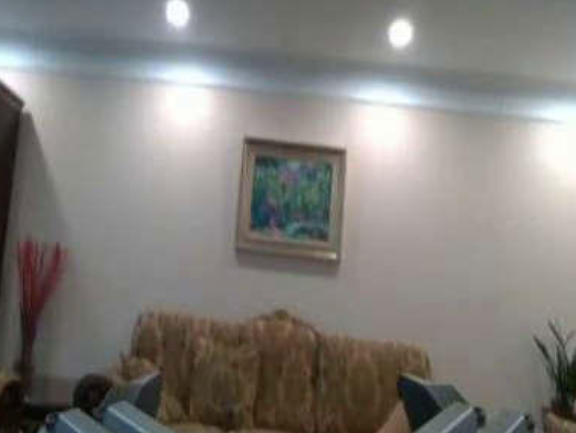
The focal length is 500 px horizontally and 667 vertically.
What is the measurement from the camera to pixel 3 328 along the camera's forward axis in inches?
141.98

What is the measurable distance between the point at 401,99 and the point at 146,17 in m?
1.98

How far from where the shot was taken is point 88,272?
3653 mm

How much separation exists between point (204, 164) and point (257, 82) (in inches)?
25.17

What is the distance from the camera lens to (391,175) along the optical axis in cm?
380.1

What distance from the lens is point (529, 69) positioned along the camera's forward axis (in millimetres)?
3737

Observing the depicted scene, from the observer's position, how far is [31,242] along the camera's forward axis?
11.360 feet

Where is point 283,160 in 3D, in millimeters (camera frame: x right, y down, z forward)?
(-42, -322, 3775)

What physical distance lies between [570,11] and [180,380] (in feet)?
9.84

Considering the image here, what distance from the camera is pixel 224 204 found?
12.286 feet

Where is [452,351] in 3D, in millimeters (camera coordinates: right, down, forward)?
(1184, 736, 3645)

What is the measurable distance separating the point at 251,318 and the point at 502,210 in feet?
6.43

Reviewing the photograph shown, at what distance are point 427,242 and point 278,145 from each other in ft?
4.07

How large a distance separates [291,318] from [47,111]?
228.1 cm

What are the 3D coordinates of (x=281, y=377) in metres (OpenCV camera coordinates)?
(-0.046, 0.809, 3.298)

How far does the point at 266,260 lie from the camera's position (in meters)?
3.71

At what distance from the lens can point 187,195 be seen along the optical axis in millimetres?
3748

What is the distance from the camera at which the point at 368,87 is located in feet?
12.65
